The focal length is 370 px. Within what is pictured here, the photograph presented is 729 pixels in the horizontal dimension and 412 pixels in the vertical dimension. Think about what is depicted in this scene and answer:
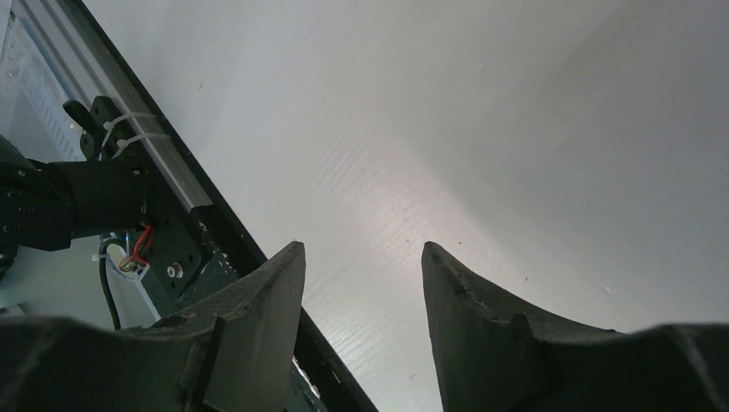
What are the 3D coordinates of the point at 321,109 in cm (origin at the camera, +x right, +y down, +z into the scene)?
(-3.0, -6.2, 23.8)

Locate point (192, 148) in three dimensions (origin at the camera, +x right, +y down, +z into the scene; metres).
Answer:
(-0.147, -0.048, 0.308)

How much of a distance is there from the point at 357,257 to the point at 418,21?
143mm

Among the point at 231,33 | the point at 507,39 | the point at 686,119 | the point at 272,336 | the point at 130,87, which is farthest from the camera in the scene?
the point at 130,87

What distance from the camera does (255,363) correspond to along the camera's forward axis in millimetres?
82

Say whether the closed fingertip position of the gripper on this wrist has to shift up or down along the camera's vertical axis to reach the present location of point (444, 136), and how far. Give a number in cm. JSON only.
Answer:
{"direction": "up", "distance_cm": 5.4}

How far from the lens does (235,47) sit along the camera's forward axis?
26.8 centimetres

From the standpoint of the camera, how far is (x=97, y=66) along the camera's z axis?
14.08 inches

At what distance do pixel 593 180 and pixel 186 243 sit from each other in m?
0.290

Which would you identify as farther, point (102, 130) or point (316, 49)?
point (102, 130)

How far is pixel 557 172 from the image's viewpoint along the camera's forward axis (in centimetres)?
17.5

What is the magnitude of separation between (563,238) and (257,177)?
0.204 meters

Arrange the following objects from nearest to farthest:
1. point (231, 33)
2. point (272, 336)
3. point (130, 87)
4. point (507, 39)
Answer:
1. point (272, 336)
2. point (507, 39)
3. point (231, 33)
4. point (130, 87)

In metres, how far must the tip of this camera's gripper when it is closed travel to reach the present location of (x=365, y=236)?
0.084

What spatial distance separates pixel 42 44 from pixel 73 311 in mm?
317

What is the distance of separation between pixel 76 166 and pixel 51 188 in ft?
0.134

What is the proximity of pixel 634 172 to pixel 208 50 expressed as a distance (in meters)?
0.289

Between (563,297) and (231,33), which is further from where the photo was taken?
(231,33)

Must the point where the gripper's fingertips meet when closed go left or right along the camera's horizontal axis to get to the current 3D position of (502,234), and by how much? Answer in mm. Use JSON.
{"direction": "right", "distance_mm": 71}

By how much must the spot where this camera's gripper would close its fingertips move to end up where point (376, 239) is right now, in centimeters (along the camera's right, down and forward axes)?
(0.7, 0.3, 8.0)

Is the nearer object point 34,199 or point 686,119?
point 686,119

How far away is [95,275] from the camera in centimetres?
41.8

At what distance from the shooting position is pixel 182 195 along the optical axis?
0.310 meters

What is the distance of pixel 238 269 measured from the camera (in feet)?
0.962

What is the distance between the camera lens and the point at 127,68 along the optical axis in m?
0.343

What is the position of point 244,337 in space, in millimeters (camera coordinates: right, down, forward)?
(-25, 26, 74)

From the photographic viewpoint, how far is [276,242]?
0.894 feet
